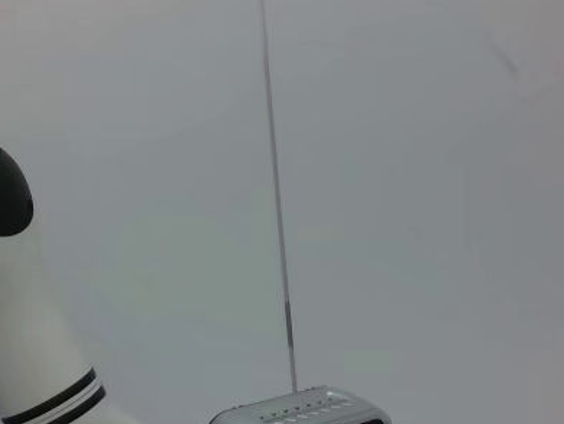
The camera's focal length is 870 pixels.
Work out how far the spot at (289,262) is from the camera's viewpoint. Tell me briefly.
Answer: 87.2 cm.
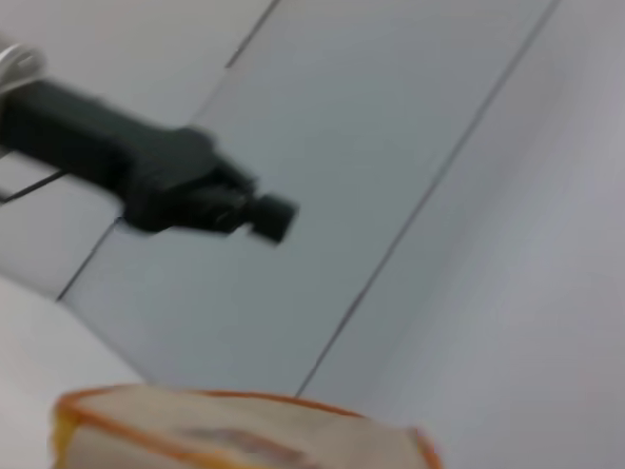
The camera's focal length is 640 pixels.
Work out how far the spot at (153,324) is from the camera's viewpoint. Tell me briefly.
Answer: 83.6 cm.
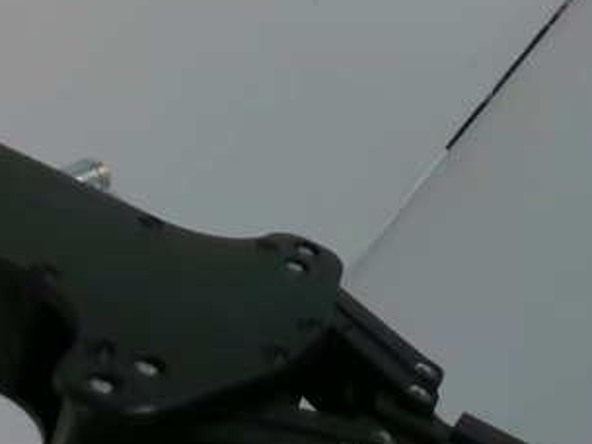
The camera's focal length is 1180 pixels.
Work out how far the spot at (419,168) is from the camera's viewpoint. Tell me briefly.
Answer: 84.8 cm.
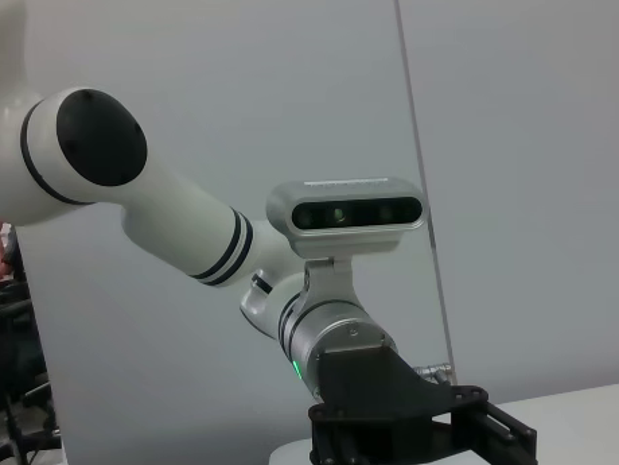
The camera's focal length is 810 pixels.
Work out how far the spot at (111,307) is from the camera's viewpoint. Tell me briefly.
Answer: 86.6 cm.
